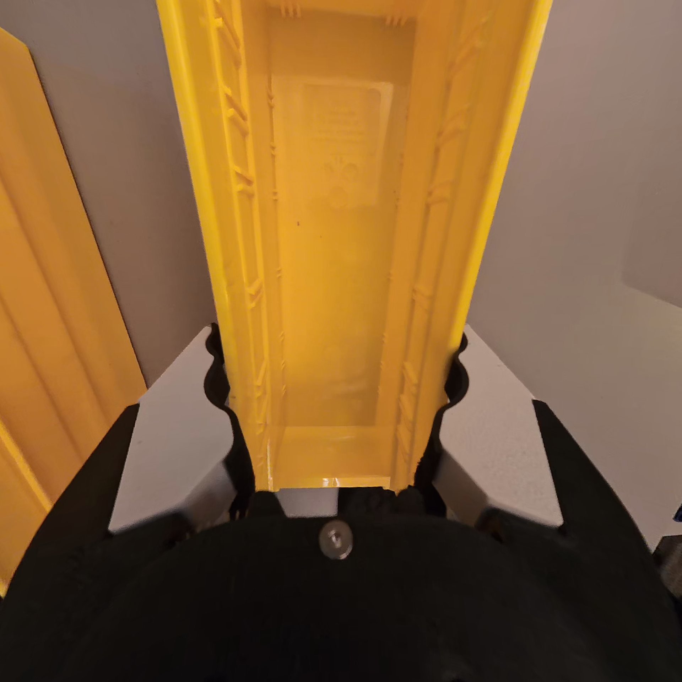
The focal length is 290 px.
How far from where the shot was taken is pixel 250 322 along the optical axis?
12.9 centimetres

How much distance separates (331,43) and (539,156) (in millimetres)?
138

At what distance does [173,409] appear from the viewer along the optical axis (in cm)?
8.1

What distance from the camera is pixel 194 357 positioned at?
0.337ft

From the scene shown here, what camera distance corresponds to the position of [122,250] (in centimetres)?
18.7

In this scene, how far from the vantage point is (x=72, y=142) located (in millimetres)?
163

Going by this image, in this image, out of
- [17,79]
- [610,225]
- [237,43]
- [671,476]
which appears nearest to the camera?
[237,43]

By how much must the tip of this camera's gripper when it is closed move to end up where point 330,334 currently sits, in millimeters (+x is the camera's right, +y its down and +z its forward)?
(-6, 8, 53)

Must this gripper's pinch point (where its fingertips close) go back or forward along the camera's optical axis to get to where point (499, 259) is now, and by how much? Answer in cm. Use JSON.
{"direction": "forward", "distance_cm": 4.9}

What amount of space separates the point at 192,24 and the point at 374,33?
0.358 ft

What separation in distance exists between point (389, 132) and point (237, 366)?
5.99 inches

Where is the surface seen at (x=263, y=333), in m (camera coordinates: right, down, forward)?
(-0.041, -0.004, 0.151)

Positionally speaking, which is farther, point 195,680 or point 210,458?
point 210,458

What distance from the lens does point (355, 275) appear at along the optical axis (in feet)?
0.627

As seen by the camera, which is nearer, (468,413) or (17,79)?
(468,413)

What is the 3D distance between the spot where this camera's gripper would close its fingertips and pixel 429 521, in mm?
112

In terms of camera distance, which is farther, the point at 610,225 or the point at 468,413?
the point at 610,225

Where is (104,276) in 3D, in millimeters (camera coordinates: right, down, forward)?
(-153, -42, 186)

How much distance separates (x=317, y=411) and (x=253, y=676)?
0.625 feet

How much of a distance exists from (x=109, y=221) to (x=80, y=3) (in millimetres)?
101

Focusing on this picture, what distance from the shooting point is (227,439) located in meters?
0.073

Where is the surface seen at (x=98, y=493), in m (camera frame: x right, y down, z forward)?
(-0.052, 0.033, 0.061)

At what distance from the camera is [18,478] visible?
0.122 metres

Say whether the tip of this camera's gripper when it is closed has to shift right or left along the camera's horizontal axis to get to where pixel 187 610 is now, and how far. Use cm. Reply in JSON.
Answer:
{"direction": "left", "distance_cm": 2.1}

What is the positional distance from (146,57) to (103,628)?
0.755ft

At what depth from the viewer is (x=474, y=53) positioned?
97mm

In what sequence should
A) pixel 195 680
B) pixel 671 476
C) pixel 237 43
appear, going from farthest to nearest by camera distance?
pixel 671 476 → pixel 237 43 → pixel 195 680
